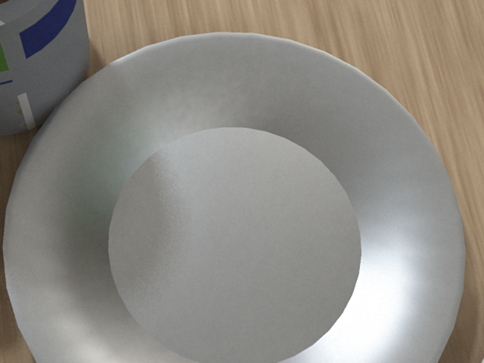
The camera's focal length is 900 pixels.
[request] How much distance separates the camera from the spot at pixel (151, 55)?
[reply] Estimated at 390 mm.
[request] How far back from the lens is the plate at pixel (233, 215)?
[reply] Depth: 378 mm.
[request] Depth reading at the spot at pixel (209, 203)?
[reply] Maybe 379 mm.
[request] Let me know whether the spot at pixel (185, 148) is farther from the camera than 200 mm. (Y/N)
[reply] Y.
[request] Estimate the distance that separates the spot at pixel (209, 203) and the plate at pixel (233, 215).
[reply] Somewhere around 11 mm.
